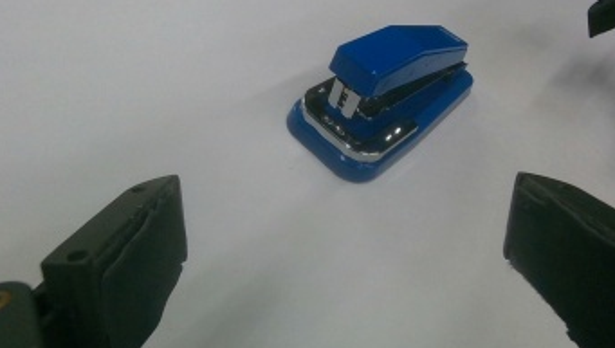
Q1. is the spot at pixel <321, 303> closer than 8 cm to the camera
Reply YES or NO.
A1. NO

Q2. is the spot at pixel <594, 258> closer than 3 cm to the camera
Reply YES or NO.
A2. NO

Q3. is the spot at pixel <379, 177> closer than 8 cm to the camera
Reply YES or NO.
A3. NO

Q4. is the spot at pixel <206, 325> closer than 7 cm to the camera
Reply YES or NO.
A4. NO

Q5. is the spot at pixel <154, 249> closer than 4 cm to the camera
Reply YES or NO.
A5. NO

Q6. is the spot at pixel <15, 201> closer than 10 cm to the camera
Reply YES or NO.
A6. NO

Q7. How far off is the spot at pixel <83, 73> from whoever took this picture?
A7. 19.7 cm

